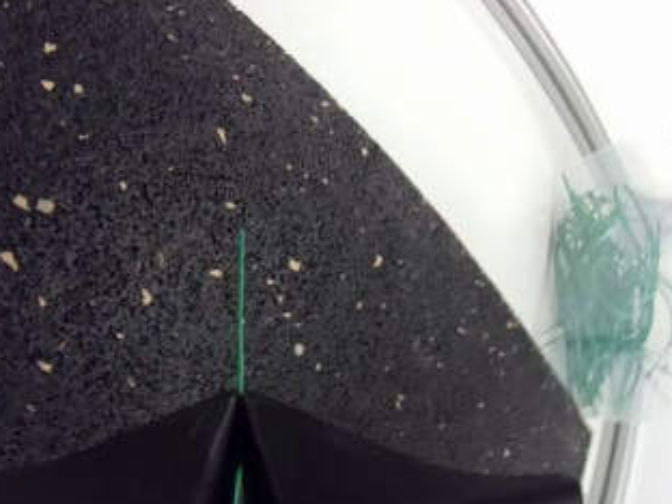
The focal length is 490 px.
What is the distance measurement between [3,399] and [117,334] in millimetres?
46

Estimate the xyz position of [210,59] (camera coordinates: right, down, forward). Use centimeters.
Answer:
(-5.4, -8.8, 20.5)

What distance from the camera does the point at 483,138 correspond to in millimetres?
389

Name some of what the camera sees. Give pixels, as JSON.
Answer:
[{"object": "green cable tie", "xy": [240, 319]}]

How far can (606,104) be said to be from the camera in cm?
57.1

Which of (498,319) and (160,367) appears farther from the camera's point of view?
(498,319)

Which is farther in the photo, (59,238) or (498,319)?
(498,319)

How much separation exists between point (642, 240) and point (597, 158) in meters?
0.142

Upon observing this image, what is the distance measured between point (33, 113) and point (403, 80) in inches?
9.67

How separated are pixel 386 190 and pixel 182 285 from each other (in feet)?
0.434

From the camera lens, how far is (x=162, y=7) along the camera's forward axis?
0.193 m

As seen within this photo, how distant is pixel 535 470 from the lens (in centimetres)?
33.9

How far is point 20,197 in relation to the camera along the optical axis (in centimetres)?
13.8

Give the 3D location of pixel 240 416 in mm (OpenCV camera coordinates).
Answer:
(-18, 33, 92)

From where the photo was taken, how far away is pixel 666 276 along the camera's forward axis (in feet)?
1.019

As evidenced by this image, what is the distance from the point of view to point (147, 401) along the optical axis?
0.509 feet

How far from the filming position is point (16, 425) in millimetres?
122

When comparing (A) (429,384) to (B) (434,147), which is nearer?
(A) (429,384)
